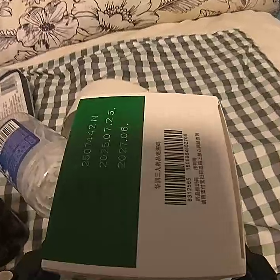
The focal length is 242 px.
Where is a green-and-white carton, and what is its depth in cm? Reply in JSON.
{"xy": [145, 184], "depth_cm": 9.1}
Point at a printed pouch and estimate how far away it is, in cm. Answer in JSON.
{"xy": [1, 94], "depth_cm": 24.4}
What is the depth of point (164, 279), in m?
0.073
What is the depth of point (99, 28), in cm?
34.0
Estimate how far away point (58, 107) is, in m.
0.264
